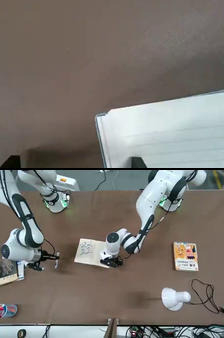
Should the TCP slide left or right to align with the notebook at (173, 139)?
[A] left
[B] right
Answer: [B]
